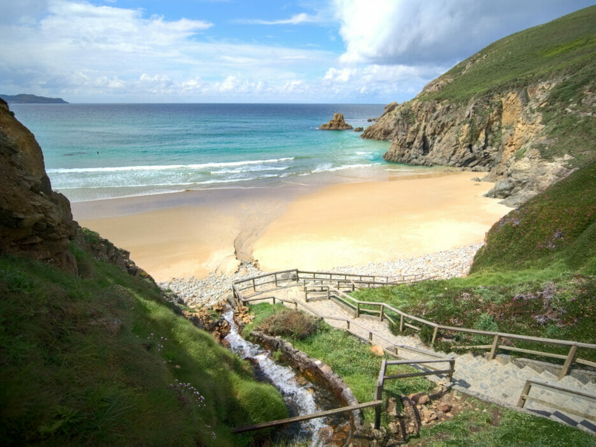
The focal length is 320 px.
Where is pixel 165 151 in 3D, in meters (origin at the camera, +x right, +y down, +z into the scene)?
(-22.63, -12.26, 55.81)

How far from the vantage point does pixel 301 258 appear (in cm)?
2024

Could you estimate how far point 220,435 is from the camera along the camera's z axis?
5284 millimetres

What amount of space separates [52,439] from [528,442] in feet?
20.7

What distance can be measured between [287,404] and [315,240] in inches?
591

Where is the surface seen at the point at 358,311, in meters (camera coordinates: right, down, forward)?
(2.22, 3.20, 11.74)

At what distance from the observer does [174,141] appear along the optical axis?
6698cm

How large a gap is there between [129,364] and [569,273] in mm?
11863

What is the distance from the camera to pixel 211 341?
28.5 feet

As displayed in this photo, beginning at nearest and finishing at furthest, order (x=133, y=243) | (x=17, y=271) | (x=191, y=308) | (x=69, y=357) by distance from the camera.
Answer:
(x=69, y=357) < (x=17, y=271) < (x=191, y=308) < (x=133, y=243)

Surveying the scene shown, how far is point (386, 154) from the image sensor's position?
184ft

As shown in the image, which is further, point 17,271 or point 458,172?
point 458,172

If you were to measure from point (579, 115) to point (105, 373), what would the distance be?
39672 mm

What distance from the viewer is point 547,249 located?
12.2 metres

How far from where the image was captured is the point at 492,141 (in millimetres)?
43188

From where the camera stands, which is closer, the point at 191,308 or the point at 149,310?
the point at 149,310

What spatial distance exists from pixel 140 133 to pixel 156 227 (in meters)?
63.3

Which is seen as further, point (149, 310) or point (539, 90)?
point (539, 90)

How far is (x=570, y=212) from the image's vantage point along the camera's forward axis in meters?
12.7

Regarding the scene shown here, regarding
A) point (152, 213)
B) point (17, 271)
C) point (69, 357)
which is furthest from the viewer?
point (152, 213)

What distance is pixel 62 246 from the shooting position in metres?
7.12

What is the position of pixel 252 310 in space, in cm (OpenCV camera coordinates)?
(-193, 373, 1391)

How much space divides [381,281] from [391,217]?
12.0 meters
